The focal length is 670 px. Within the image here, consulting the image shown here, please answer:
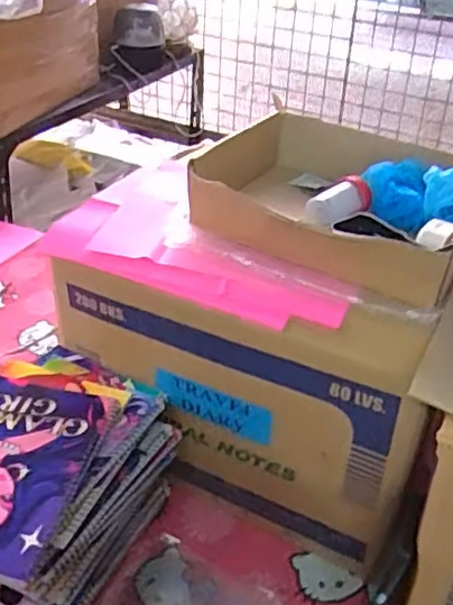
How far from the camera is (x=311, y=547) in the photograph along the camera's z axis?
0.763 metres

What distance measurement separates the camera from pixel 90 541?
641 millimetres

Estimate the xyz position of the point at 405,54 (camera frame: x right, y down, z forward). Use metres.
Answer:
(0.456, -0.631, 1.654)

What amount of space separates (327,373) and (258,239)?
14.5cm

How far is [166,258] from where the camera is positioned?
0.666m

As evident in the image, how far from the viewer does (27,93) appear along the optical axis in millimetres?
1273

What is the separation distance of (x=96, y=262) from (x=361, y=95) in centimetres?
128.1

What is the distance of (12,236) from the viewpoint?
1.261 metres

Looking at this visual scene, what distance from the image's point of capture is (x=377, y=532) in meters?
0.705

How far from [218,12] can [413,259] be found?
1.451 meters

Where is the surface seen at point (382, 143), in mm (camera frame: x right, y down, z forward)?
(188, -191, 789)

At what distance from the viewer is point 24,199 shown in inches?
58.12

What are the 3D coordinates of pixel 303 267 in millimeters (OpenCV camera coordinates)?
(74, -34, 644)

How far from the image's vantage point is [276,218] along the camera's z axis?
61.4 cm

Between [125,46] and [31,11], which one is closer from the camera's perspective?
[31,11]

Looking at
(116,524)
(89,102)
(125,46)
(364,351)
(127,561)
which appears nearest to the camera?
(364,351)

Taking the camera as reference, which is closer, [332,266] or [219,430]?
[332,266]

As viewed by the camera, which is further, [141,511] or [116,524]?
[141,511]

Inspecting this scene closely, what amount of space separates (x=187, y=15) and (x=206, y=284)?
4.395 ft

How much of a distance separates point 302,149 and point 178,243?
0.231 meters

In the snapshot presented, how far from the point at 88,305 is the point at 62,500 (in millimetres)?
204

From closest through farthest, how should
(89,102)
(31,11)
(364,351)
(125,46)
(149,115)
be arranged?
(364,351), (31,11), (89,102), (125,46), (149,115)

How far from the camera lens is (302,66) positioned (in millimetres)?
1783
